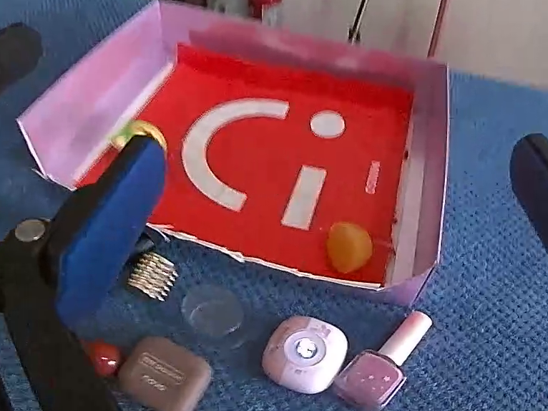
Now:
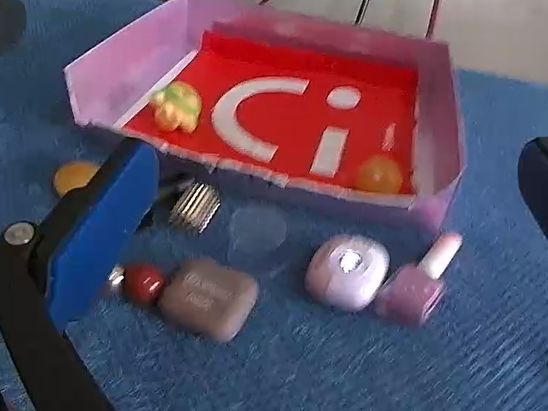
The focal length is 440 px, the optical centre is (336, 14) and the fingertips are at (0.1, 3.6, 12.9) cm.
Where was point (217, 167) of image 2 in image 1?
[173, 237]
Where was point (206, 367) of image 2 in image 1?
out of view
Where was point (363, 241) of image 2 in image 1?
[322, 327]
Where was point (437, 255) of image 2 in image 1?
[404, 337]
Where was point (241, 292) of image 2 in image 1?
[195, 376]
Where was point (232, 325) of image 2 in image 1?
[186, 406]
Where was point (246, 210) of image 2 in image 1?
[203, 284]
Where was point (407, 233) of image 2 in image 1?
[376, 307]
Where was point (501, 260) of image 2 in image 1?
[477, 335]
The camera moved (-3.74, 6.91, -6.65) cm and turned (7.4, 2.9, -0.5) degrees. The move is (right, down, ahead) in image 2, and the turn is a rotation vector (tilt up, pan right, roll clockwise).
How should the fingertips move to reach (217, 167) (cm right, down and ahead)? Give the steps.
In image 1: (173, 237)
Lens distortion: too large to triangulate
Estimated depth: about 29.0 cm
Right of the camera: about -8.5 cm
Down from the camera: about 10.8 cm
Offset = (right, down, depth) - fingertips = (-8.5, 10.8, 29.0) - (0.1, 3.6, 12.9) = (-8.6, 7.2, 16.1) cm
Between the fingers? no
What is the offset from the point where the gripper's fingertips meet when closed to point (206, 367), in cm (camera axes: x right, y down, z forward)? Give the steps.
In image 1: out of view, so can't triangulate
Estimated depth: about 17.4 cm
Right of the camera: about -7.1 cm
Down from the camera: about 19.2 cm
Offset = (right, down, depth) - fingertips = (-7.1, 19.2, 17.4) - (0.1, 3.6, 12.9) = (-7.2, 15.6, 4.5) cm
Between the fingers? no
